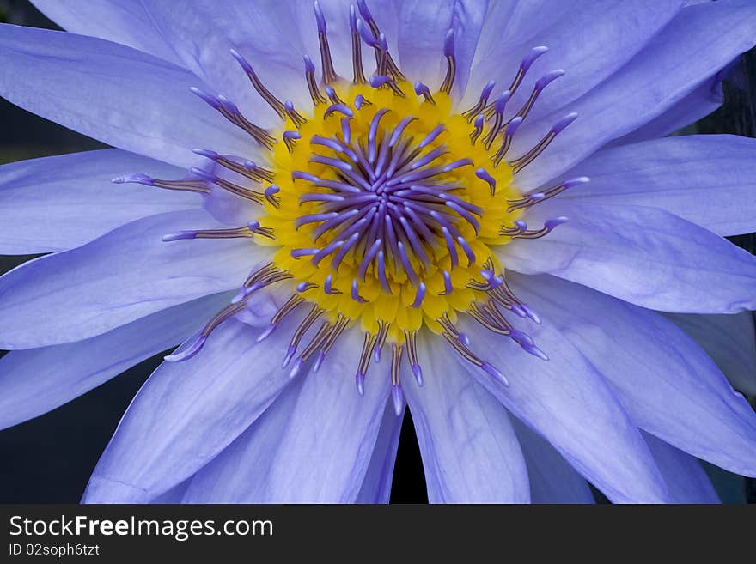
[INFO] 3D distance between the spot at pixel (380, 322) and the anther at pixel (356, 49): 1.5 inches
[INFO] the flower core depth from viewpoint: 5.8 inches
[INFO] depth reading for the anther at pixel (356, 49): 5.8 inches
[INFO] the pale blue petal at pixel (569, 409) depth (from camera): 5.8 inches
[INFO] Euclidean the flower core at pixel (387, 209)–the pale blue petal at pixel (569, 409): 1.4 inches
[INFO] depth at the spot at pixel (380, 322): 6.2 inches
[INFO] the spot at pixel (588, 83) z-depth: 5.7 inches
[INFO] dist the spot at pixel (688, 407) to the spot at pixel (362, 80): 2.4 inches
